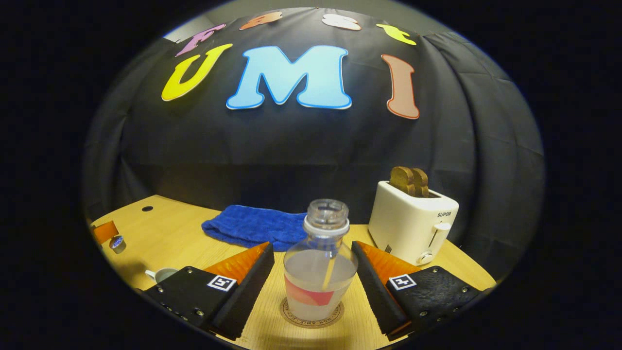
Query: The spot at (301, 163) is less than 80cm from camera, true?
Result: Yes
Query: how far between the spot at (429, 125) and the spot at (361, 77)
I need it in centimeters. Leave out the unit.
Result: 28.4
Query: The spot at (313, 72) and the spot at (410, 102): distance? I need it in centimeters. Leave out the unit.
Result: 32.1
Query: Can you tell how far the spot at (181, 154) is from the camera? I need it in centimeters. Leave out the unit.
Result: 39.5
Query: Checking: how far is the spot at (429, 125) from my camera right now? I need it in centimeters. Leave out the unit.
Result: 37.5
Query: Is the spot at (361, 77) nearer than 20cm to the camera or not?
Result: No
